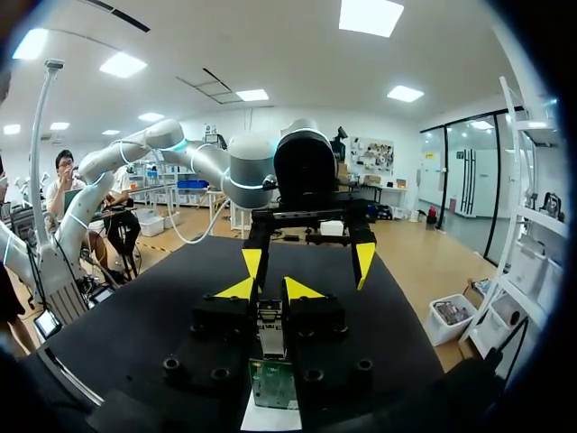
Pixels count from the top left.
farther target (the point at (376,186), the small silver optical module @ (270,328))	The point at (376,186).
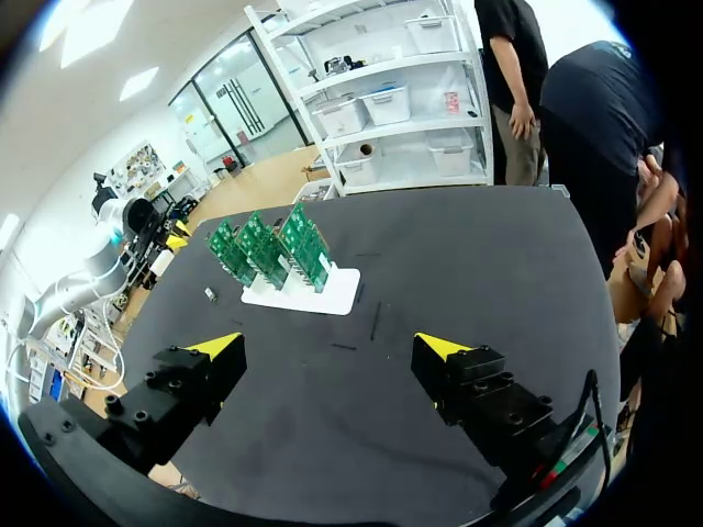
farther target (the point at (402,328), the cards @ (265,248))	The cards @ (265,248).
